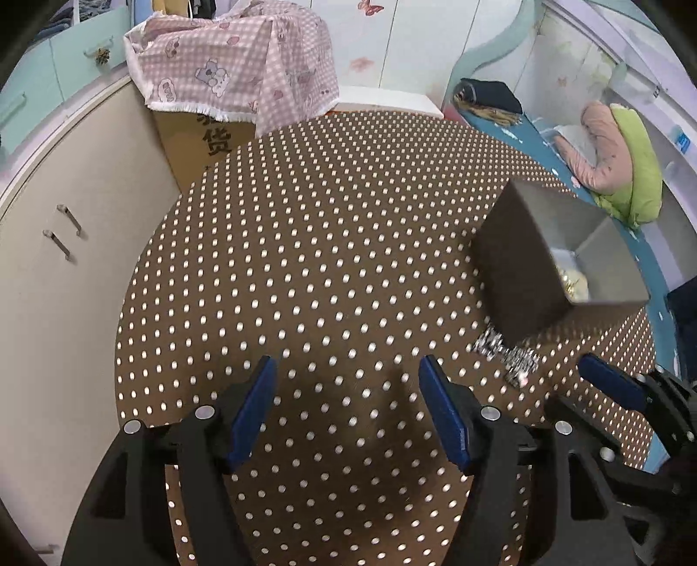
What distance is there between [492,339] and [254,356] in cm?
15.0

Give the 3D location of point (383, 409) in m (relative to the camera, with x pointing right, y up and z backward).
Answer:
(0.018, -0.064, -0.137)

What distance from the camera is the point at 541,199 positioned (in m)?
0.16

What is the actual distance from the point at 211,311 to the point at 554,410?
0.683 feet

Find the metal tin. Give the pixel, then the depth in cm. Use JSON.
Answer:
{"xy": [545, 270], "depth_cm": 11.7}

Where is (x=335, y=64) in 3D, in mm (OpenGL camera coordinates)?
(-76, 1175, -1017)

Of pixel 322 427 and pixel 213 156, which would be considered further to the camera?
pixel 213 156

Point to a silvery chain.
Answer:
(510, 355)

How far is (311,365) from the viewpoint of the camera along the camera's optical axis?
14.6 centimetres

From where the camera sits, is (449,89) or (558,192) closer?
(558,192)

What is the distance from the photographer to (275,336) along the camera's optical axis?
0.15 meters

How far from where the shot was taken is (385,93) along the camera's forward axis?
1117mm

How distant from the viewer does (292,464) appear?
11.8 cm

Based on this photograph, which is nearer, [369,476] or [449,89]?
[369,476]

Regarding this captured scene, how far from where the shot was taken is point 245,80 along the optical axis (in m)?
0.50

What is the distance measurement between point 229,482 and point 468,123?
1443mm

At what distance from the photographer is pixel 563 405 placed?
0.10 meters

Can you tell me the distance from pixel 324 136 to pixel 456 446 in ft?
0.98

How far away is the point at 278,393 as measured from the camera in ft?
0.45
